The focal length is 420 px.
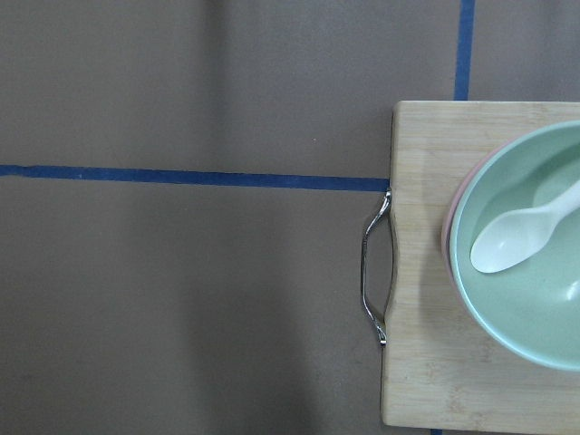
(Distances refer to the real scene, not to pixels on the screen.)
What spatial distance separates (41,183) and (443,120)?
31.2 centimetres

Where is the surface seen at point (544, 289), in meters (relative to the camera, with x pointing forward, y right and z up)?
(0.277, 0.167, -0.049)

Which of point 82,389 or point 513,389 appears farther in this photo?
point 82,389

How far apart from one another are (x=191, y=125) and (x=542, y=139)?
0.771ft

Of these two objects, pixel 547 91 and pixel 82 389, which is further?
pixel 82 389

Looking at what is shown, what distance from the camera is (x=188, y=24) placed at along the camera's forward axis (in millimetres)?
317

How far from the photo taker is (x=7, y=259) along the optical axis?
0.340 metres

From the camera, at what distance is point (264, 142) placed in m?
0.319

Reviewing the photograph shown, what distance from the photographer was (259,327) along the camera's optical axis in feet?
1.081

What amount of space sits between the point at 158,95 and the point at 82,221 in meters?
0.116

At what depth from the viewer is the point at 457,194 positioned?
0.244 metres

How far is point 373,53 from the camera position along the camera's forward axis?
0.310 metres

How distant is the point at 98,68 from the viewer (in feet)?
1.064

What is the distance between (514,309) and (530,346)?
0.102 ft

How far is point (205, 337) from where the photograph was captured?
1.092 ft

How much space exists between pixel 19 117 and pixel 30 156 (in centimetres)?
3.2

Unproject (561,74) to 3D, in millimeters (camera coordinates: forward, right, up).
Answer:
(302, 195, 102)

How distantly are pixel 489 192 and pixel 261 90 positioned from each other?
0.176 meters

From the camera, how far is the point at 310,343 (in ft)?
1.074

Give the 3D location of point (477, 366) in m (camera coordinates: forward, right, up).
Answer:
(0.306, 0.136, -0.110)
